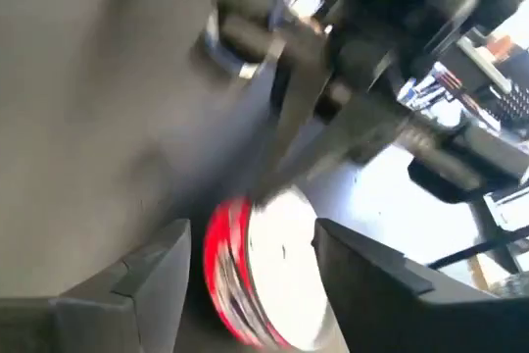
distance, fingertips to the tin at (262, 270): 49 mm
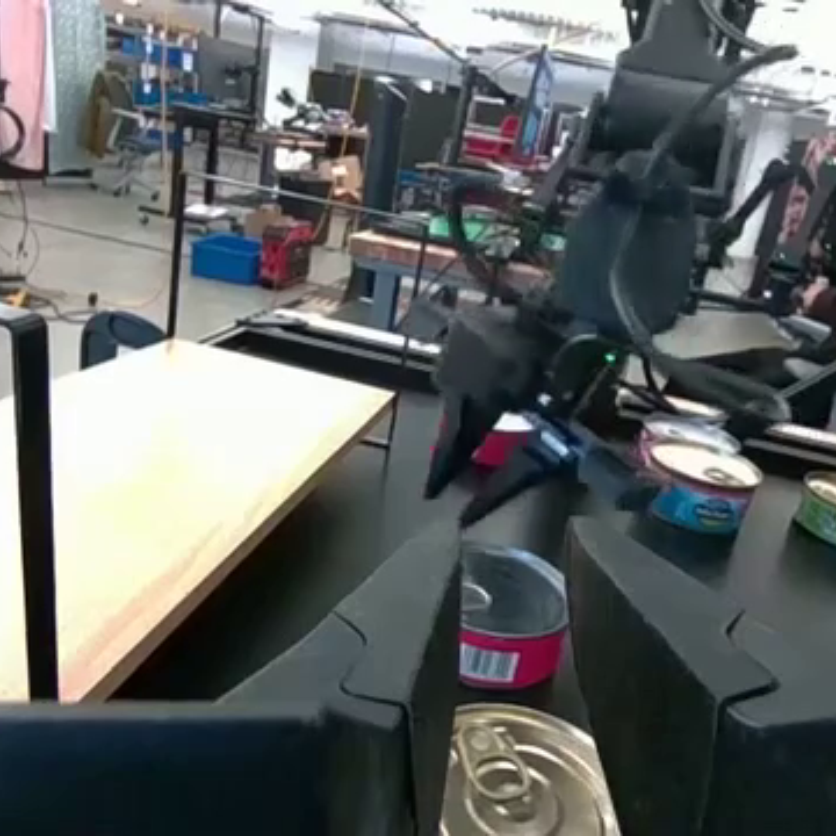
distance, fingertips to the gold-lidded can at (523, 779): 196 mm
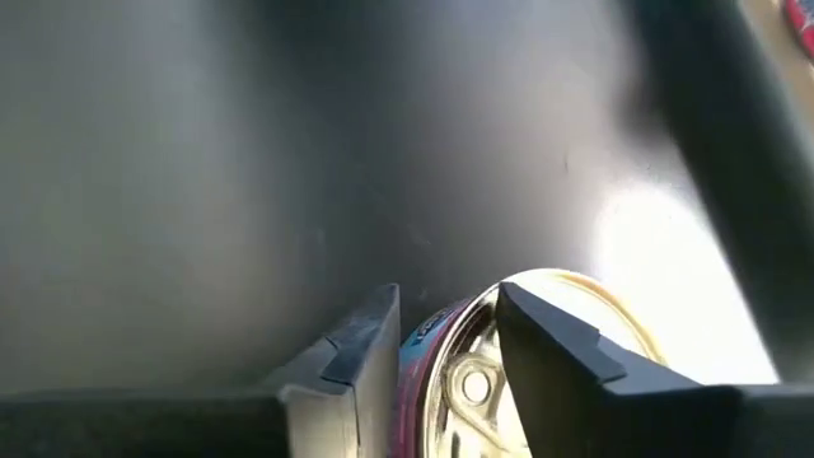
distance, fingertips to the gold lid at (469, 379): 20 mm
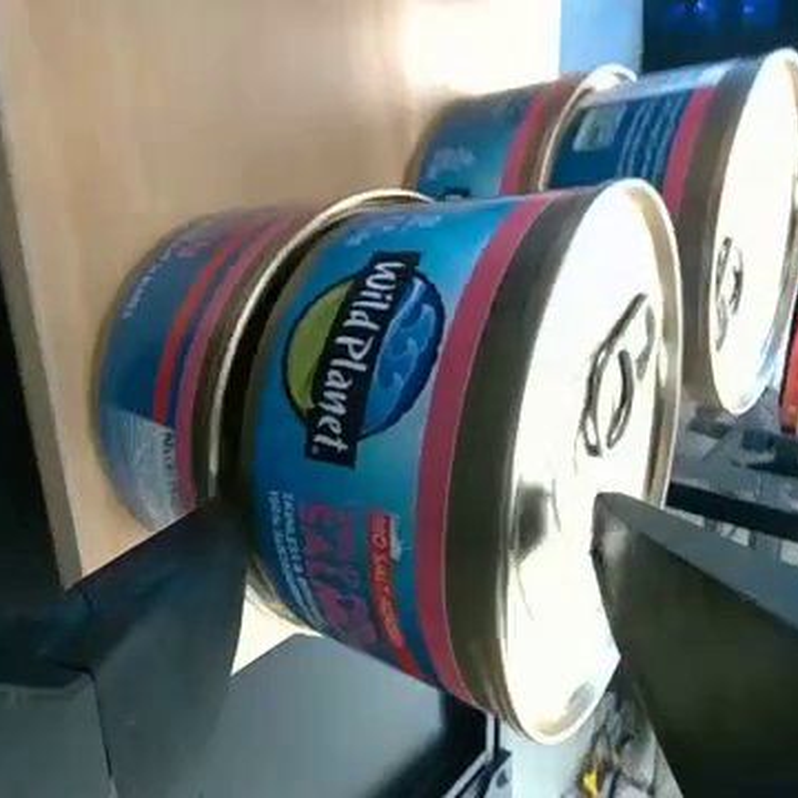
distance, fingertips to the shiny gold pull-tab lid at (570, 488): 22 mm
